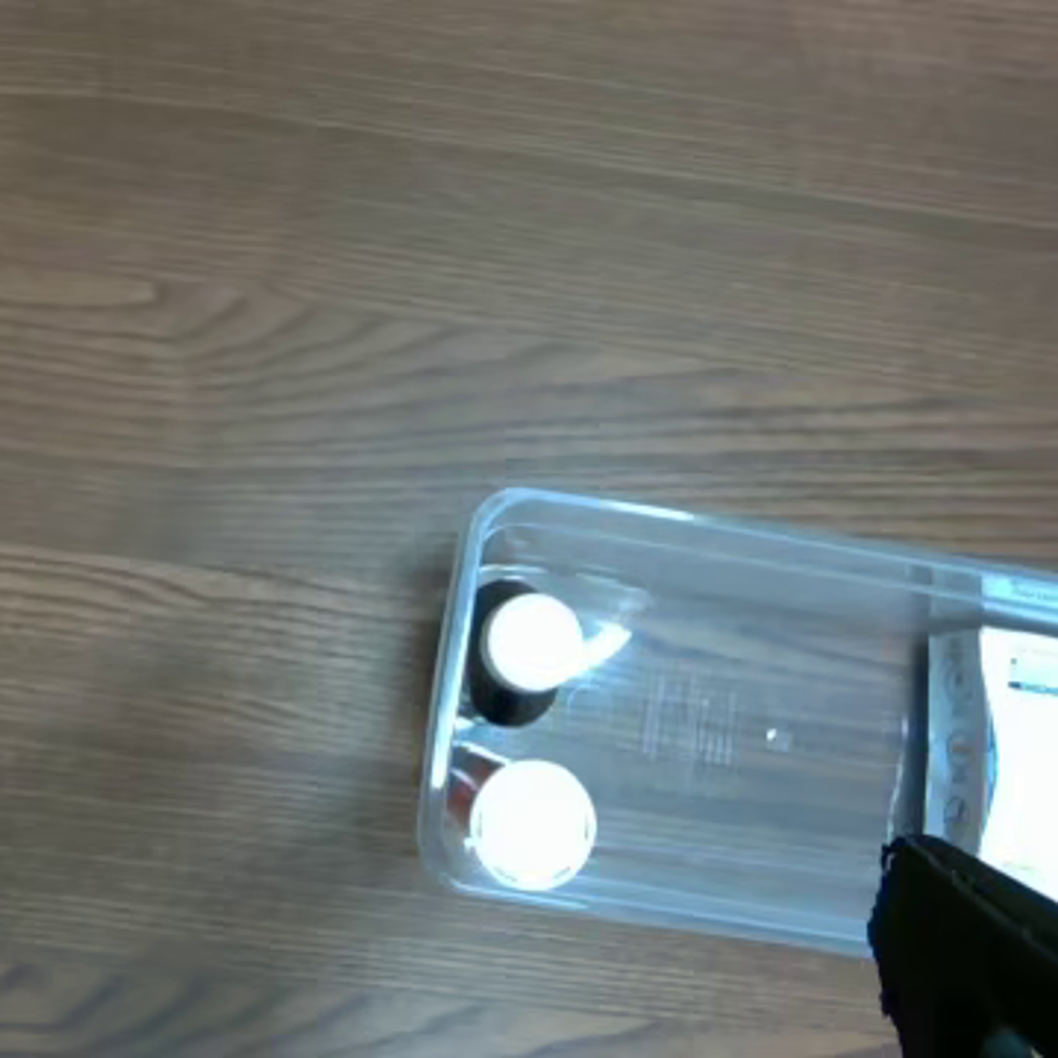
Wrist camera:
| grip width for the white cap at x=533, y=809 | 3.3 cm. |
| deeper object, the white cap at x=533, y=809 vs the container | The container. |
